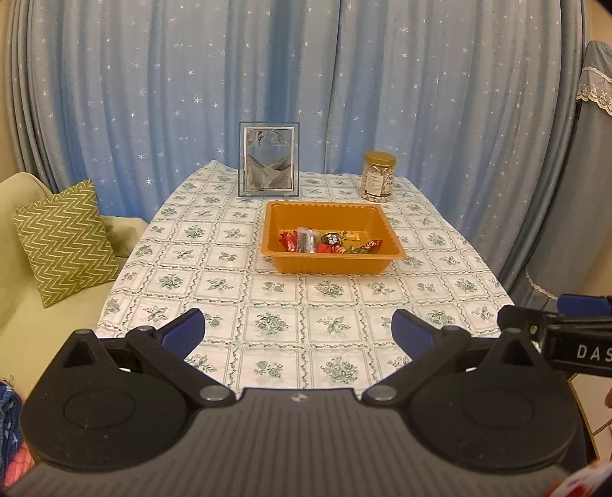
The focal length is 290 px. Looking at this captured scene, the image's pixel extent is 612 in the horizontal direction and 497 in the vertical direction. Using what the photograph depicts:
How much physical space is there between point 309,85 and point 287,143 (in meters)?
0.269

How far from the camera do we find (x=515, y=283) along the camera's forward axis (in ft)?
4.312

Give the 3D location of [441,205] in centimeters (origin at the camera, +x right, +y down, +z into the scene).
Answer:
(67.2, -17.1, 122.2)

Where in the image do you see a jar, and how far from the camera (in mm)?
(377,176), 809 mm

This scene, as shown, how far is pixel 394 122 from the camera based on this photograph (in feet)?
3.194

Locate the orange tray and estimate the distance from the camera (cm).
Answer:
(332, 263), 53.4 cm

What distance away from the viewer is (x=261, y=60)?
33.52 inches

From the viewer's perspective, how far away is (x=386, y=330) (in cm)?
44.3

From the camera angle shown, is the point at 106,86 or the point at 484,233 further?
the point at 484,233

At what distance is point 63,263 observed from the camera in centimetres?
79.1

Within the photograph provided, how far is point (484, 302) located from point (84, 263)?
1242mm

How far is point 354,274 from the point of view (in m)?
0.562

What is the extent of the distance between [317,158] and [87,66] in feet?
3.507

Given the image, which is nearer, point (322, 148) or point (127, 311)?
point (127, 311)

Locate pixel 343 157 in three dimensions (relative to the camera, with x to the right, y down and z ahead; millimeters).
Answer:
(175, -332, 1076)

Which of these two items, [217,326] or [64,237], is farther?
[64,237]

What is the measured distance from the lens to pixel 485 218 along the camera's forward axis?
51.38 inches

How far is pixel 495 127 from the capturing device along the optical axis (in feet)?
3.210

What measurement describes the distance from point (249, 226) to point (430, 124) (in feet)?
2.855
